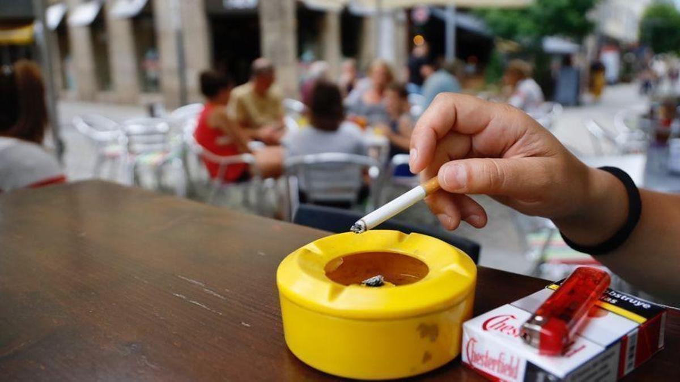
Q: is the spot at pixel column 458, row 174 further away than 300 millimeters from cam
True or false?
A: true
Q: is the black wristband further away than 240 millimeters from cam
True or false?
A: true
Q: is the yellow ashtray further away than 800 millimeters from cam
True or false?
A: false
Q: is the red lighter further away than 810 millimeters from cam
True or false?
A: false
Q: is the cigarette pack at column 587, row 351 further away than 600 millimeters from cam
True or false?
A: false
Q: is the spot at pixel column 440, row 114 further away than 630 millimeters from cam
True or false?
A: false
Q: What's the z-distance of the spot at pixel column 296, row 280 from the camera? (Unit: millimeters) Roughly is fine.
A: roughly 392 millimeters
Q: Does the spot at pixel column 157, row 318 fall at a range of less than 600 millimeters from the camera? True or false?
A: true
